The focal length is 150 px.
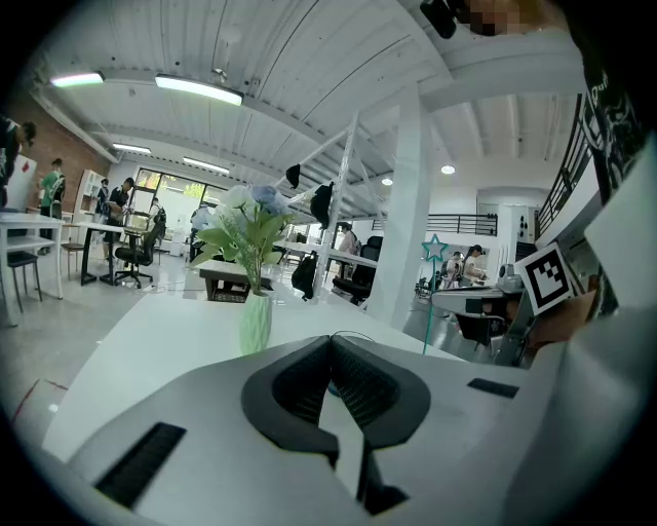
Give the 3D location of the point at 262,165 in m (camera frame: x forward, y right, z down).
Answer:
(3.716, -1.829, -2.619)

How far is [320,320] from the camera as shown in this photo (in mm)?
558

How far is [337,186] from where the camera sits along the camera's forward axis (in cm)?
87.5

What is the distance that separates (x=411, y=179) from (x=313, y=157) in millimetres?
948

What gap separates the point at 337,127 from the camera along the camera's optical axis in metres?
2.103

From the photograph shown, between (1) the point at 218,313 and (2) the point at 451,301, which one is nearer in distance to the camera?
(2) the point at 451,301

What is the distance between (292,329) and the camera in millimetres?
437

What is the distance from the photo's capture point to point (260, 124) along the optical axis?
7.229 feet

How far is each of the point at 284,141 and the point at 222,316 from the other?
11.591ft

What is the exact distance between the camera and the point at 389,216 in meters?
1.104

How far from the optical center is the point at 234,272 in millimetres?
1339

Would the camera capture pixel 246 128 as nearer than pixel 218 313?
No

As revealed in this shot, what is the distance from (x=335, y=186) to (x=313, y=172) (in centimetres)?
102.6

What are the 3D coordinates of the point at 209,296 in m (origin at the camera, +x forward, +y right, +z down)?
(1.283, -1.157, 0.349)

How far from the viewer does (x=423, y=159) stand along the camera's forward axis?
39.45 inches

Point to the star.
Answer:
(433, 250)

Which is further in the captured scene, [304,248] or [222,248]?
[304,248]

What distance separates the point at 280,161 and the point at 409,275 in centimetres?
408.6
